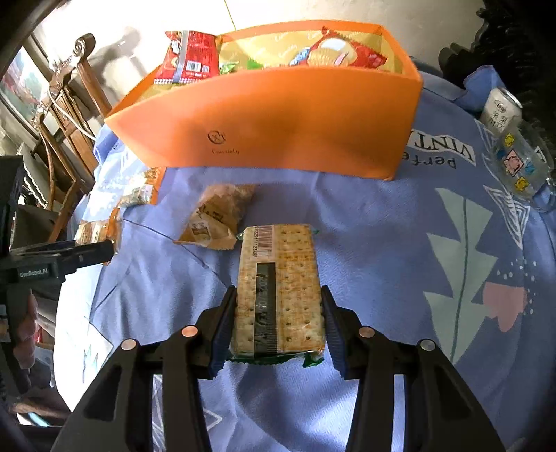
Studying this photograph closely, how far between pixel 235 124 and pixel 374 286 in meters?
0.182

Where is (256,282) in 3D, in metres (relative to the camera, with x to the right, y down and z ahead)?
(-0.012, 0.025, 0.115)

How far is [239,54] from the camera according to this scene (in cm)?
26.2

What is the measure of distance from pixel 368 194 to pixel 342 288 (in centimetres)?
9.3

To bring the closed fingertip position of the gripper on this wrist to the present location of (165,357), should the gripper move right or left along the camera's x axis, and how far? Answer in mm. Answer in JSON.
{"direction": "left", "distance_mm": 41}

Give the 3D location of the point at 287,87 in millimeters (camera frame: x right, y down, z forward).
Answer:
(5, -104, 124)

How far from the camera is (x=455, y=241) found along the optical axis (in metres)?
0.149

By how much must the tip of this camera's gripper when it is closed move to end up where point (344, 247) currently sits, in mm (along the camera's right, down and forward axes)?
(54, -27, 47)

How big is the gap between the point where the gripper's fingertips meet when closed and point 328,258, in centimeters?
6.4

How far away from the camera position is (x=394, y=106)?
0.112 meters

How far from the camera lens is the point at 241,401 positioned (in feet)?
0.458

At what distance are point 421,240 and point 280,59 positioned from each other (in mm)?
336

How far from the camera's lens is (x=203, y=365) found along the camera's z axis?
0.061 m

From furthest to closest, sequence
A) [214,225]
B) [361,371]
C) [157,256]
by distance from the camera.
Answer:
[157,256] > [214,225] > [361,371]

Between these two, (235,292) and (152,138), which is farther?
(152,138)

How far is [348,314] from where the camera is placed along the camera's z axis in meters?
0.088

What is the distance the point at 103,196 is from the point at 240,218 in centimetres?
31.4

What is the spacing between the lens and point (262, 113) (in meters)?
0.151

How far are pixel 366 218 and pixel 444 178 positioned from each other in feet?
0.351

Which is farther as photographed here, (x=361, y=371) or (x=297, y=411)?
(x=297, y=411)

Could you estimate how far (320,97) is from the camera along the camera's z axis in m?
0.126

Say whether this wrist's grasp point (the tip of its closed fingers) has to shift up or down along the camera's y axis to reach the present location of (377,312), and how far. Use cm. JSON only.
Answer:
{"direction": "down", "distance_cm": 2.3}

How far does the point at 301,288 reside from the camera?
0.111 metres

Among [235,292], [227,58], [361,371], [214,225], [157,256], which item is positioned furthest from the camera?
[227,58]

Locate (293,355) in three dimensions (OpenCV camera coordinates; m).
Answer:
(0.007, 0.058, 0.093)

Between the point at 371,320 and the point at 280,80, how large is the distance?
0.620 ft
